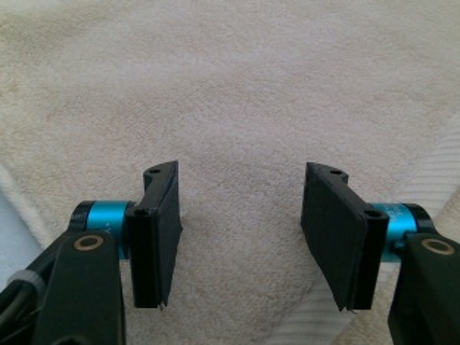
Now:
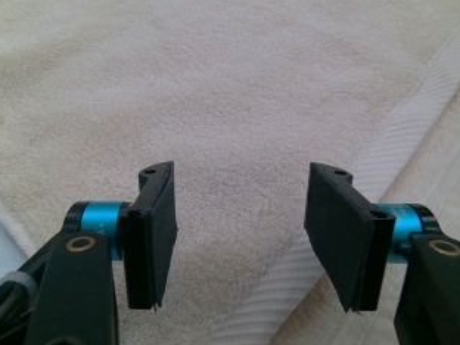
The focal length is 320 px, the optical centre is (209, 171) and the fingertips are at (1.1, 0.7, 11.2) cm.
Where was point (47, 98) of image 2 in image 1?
[68, 68]
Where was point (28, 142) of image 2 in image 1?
[46, 116]
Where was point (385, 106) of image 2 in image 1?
[445, 111]
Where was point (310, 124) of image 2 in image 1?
[362, 124]
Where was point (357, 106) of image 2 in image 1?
[414, 109]
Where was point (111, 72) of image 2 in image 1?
[140, 47]
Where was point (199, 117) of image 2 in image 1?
[239, 105]
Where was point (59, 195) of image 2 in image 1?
[80, 180]
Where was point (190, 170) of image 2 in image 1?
[228, 164]
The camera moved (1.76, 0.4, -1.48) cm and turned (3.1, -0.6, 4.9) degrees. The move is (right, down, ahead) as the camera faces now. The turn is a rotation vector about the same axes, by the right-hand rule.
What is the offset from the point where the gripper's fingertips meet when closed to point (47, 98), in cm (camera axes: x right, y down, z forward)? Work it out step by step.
In image 1: (68, 68)
Lens distortion: small
Without the rotation = (68, 68) rotated by (-3.1, 0.6, -4.9) degrees = (67, 99)
Disparity in x = 67 - 47 = 20 px
Pixels from centre = 67 - 209 = -142 px
Depth = (focal length · move right - pixels from centre · move ahead) / disparity = (320 · 1.76 - (-142) · (-1.48)) / 20 = (563.2 - 210.16) / 20 = 353.04 / 20 = 17.7 cm
Right of the camera = (x - centre x) · depth / focal length = (47 - 209) · 17.7 / 320 = -9.0 cm
Down from the camera = (y - centre y) · depth / focal length = (98 - 171) · 17.7 / 320 = -4.0 cm
Offset = (right, down, depth) - fingertips = (-9.0, -4.0, 17.7) - (1.1, 0.7, 11.2) = (-10.1, -4.7, 6.5) cm
Would closing now pinch that exact spot? no
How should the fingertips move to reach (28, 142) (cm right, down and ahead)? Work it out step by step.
In image 1: (46, 116)
Lens distortion: small
Without the rotation = (46, 116) rotated by (-3.1, 0.6, -4.9) degrees = (48, 148)
Disparity in x = 48 - 28 = 20 px
Pixels from centre = 48 - 209 = -161 px
Depth = (focal length · move right - pixels from centre · move ahead) / disparity = (320 · 1.76 - (-161) · (-1.48)) / 20 = (563.2 - 238.28) / 20 = 324.92 / 20 = 16.2 cm
Right of the camera = (x - centre x) · depth / focal length = (28 - 209) · 16.2 / 320 = -9.2 cm
Down from the camera = (y - centre y) · depth / focal length = (142 - 171) · 16.2 / 320 = -1.5 cm
Offset = (right, down, depth) - fingertips = (-9.2, -1.5, 16.2) - (1.1, 0.7, 11.2) = (-10.3, -2.2, 5.0) cm
Would closing now pinch that exact spot? no
